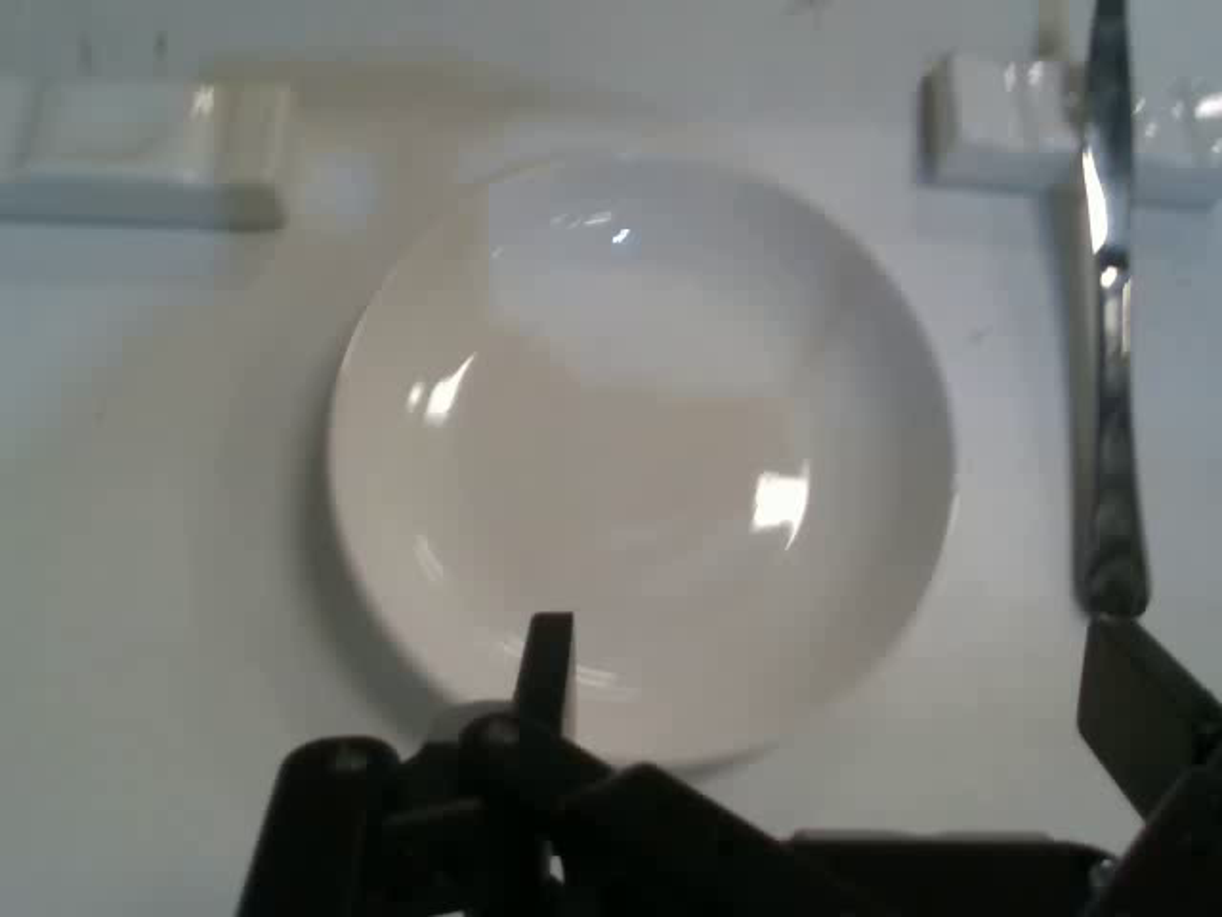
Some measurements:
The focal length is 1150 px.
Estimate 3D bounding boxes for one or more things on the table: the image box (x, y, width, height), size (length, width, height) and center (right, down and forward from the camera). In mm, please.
white plate: [330, 159, 623, 605]; [175, 173, 24]; [10, -5, 344] mm

